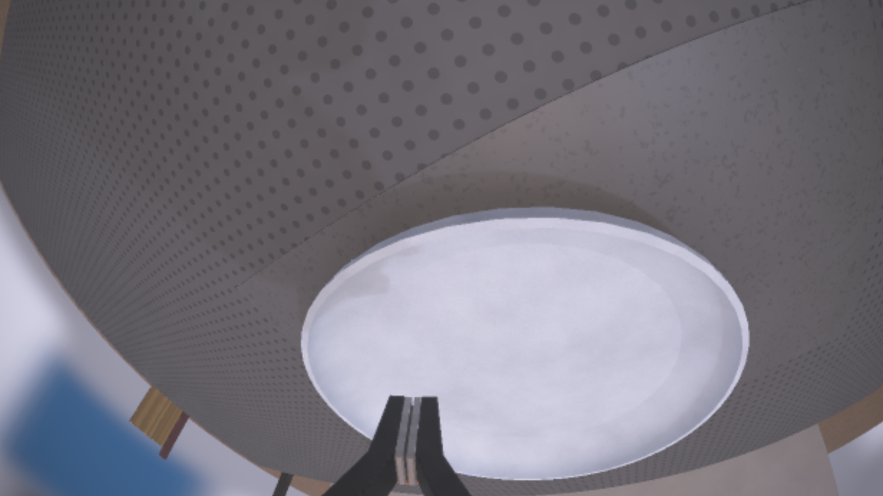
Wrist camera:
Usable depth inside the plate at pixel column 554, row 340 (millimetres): 26
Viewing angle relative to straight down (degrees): 38
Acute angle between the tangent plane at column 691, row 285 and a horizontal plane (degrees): 35
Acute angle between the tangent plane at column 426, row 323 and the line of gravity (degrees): 90
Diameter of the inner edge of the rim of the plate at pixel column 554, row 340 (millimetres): 219
